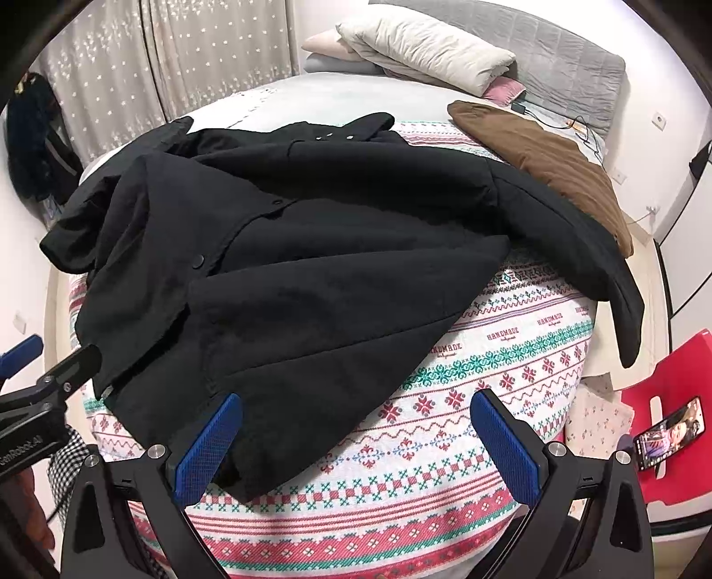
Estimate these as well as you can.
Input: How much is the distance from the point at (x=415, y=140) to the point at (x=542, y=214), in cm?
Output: approx. 35.9 cm
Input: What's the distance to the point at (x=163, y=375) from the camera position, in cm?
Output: approx. 22.0 cm
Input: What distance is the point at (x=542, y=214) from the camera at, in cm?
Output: approx. 27.7 cm
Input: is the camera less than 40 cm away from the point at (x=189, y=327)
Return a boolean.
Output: true
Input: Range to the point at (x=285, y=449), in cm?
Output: approx. 18.5 cm
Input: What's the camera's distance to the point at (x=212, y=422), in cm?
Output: approx. 9.0 cm
